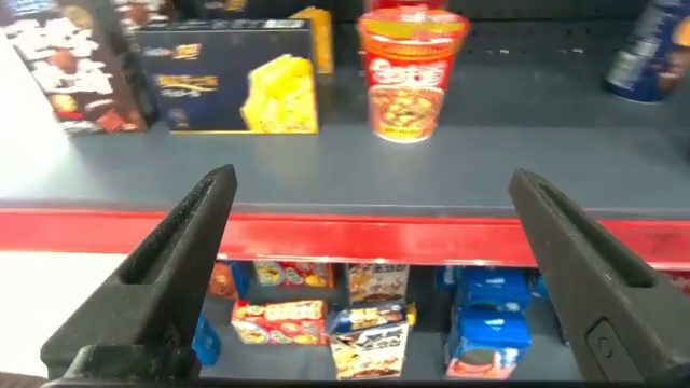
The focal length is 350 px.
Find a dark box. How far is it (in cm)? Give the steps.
Location: (221, 96)
Opposite edges: (148, 78), (312, 76)
Size in the image = √((312 - 148)² + (78 - 76)²) = 164 px
Real size ≈ 15.7 cm
Distance from the camera = focal length × real size / size in the image = 350 × 15.7 / 164 = 33.5 cm
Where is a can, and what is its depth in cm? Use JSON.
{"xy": [413, 36], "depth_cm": 28.4}
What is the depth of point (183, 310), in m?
0.085
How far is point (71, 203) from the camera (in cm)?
29.8
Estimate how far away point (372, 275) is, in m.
0.563
